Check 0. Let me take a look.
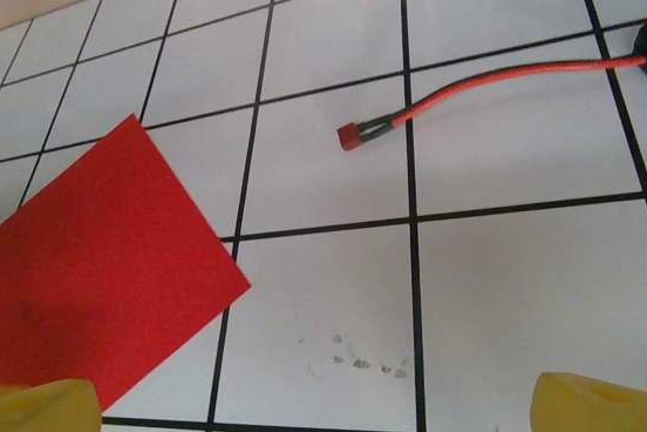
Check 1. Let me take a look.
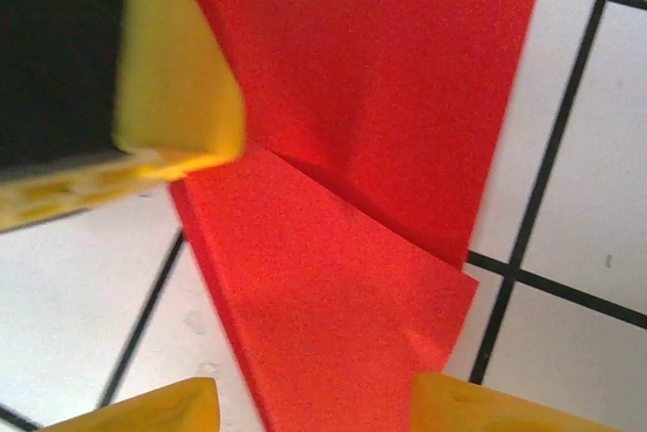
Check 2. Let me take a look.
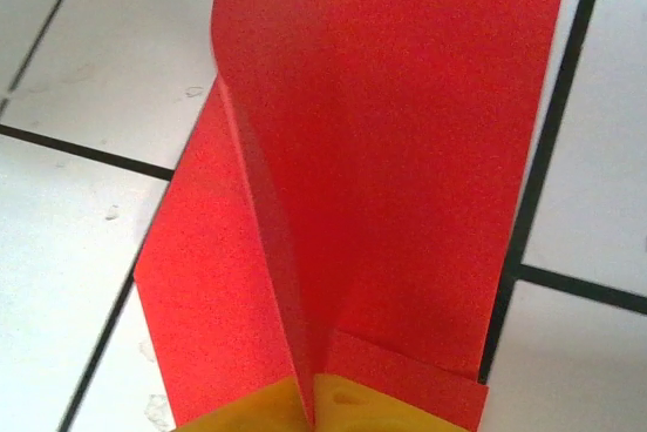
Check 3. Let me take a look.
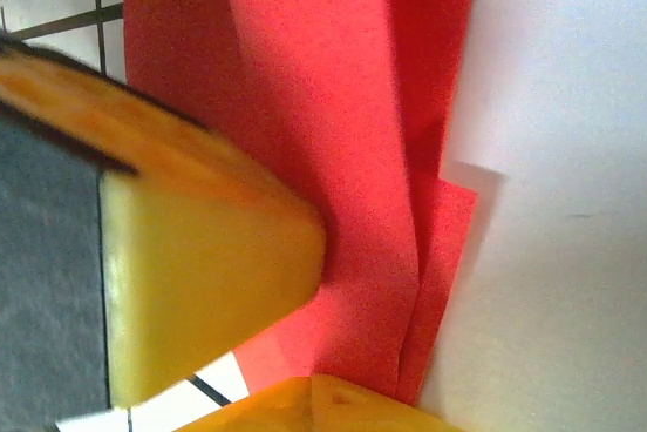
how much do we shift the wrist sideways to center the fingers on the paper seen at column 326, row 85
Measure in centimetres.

0.2 cm to the right

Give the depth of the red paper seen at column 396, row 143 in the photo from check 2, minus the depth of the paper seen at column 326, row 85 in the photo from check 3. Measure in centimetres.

4.2 cm

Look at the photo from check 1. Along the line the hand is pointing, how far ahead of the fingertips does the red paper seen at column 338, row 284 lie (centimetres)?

5.0 cm

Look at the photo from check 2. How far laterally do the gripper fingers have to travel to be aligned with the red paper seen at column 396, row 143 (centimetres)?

2.2 cm to the right

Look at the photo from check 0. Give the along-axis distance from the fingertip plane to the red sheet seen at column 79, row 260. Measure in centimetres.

19.6 cm

